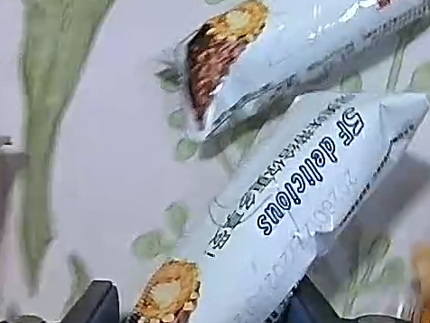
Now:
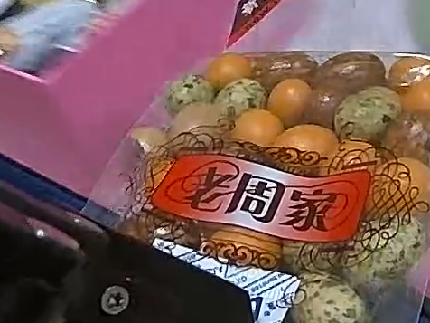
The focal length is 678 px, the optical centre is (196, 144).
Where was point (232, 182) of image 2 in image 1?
out of view
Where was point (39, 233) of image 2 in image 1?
on the gripper
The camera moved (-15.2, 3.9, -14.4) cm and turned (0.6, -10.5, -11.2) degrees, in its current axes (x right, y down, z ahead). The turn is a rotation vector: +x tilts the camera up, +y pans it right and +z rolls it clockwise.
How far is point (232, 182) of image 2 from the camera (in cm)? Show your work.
Same point in image 1: out of view, so can't triangulate
Estimated depth ≈ 15.6 cm
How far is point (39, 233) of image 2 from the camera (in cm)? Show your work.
Same point in image 1: it moves with the camera, so can't triangulate
Estimated depth ≈ 7.6 cm
